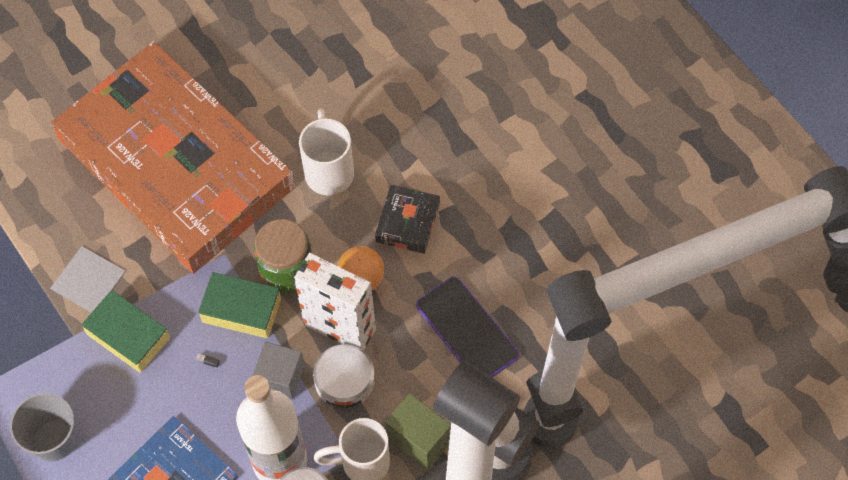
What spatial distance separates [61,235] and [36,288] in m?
0.894

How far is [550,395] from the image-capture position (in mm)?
2121

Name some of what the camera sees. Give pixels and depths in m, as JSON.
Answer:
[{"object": "box", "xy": [407, 219], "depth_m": 2.384}, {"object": "cube", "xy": [280, 368], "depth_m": 2.260}]

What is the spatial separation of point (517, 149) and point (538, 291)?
233 mm

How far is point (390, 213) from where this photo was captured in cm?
238.8

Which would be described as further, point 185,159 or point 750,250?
point 185,159

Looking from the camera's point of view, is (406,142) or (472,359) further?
(406,142)

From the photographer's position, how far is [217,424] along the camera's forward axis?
2284 mm

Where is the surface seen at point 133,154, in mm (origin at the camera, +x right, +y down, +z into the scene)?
(-426, -125, 2403)

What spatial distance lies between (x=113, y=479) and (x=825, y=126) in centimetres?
179.5

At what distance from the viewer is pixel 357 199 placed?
2428 millimetres

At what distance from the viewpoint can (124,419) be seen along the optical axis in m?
2.289

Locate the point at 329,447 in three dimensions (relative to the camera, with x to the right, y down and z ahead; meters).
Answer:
(-0.126, 0.277, 2.186)

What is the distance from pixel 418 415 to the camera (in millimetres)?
2207

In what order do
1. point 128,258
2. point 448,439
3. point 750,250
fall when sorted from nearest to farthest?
point 750,250 → point 448,439 → point 128,258

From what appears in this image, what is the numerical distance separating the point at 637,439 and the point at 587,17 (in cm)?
68.8

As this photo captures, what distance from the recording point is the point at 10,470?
310.8 centimetres

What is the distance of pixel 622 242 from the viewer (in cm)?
239.3
